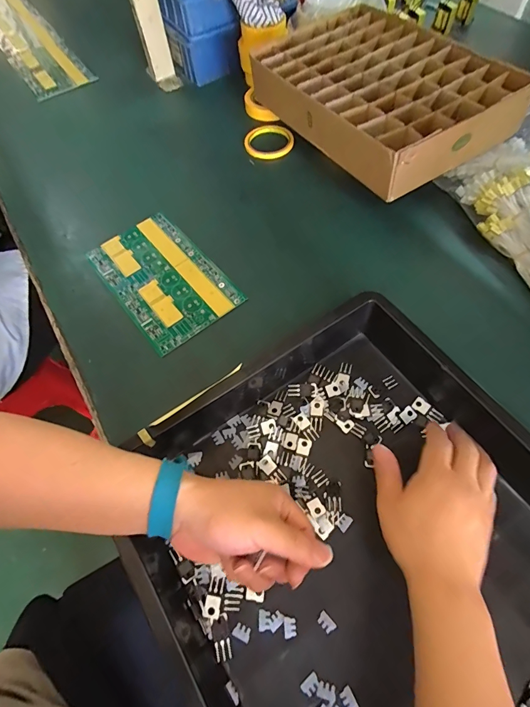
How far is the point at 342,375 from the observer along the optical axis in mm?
448

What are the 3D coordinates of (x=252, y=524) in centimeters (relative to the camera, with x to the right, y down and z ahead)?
(-0.9, 13.1, 27.9)

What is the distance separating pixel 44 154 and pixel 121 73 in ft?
0.975

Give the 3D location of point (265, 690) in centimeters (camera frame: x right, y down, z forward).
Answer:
(0.0, 29.6, 31.8)

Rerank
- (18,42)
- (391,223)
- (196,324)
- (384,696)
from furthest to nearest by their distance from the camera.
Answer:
(18,42), (391,223), (196,324), (384,696)

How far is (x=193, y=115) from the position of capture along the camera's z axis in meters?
0.721

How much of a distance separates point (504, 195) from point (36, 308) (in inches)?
30.95

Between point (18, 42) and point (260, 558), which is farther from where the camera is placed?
point (18, 42)

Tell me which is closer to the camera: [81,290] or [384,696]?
[384,696]

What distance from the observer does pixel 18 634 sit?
17.66 inches

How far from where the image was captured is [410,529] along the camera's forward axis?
0.297 metres

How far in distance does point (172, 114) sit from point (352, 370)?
2.184 feet

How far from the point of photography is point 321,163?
2.087 feet

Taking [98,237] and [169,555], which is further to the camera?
[98,237]

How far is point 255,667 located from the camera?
326 mm

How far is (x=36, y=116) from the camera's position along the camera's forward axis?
0.810m

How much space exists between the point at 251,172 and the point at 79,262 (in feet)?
1.124

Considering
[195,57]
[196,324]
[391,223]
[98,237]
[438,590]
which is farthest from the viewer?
[195,57]

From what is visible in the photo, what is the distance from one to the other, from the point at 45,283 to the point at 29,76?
696 mm

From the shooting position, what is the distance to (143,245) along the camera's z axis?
1.926 feet

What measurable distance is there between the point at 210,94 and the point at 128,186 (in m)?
0.284

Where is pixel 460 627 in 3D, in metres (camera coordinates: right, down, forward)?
(0.130, 0.183, 0.242)

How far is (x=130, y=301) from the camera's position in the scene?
0.534 metres
